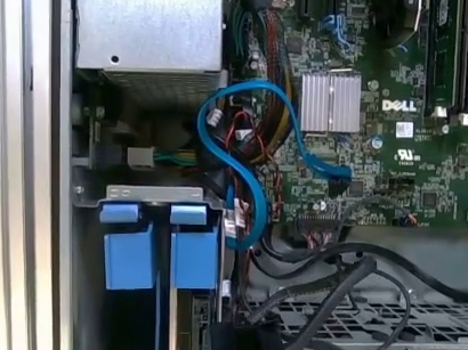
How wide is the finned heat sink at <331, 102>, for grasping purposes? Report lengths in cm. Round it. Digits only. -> 4
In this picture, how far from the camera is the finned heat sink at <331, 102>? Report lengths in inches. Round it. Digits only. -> 13
